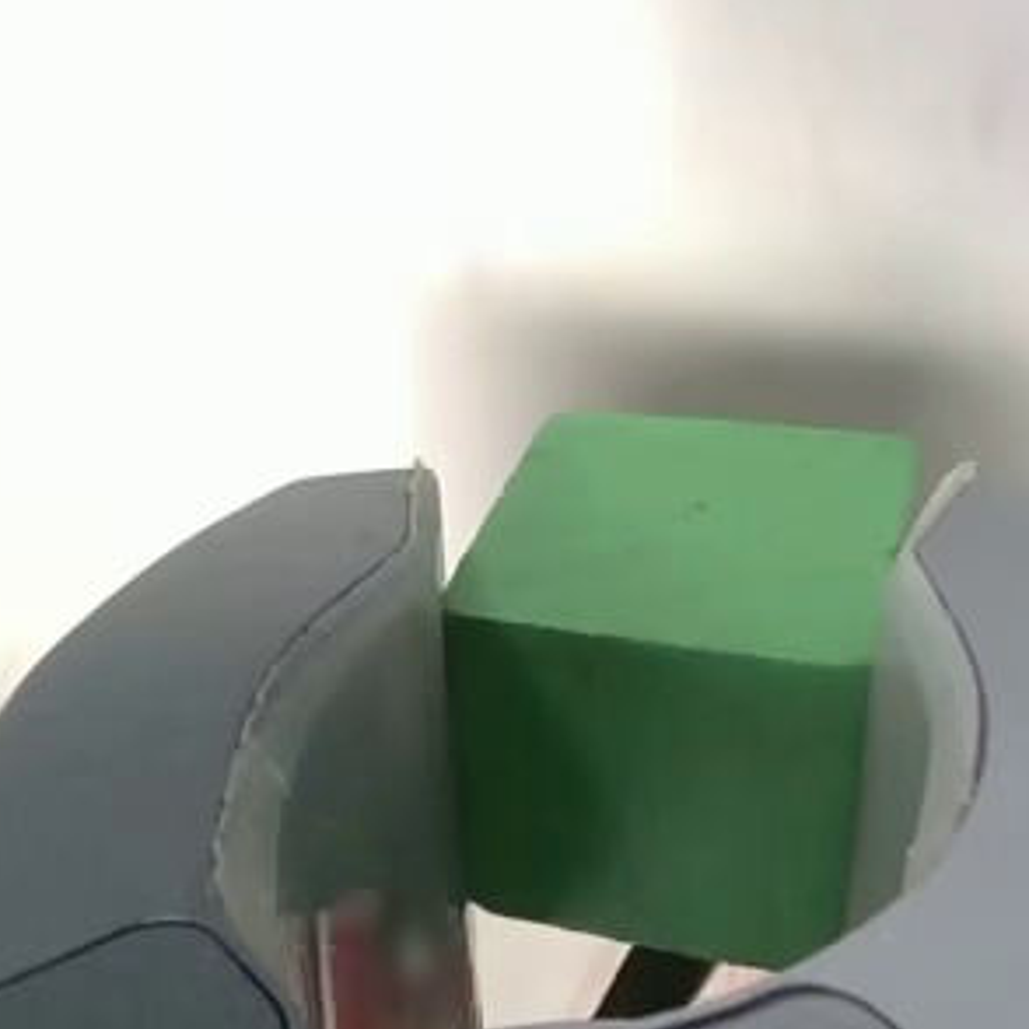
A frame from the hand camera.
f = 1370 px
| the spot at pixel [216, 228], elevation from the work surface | 0.0 inches |
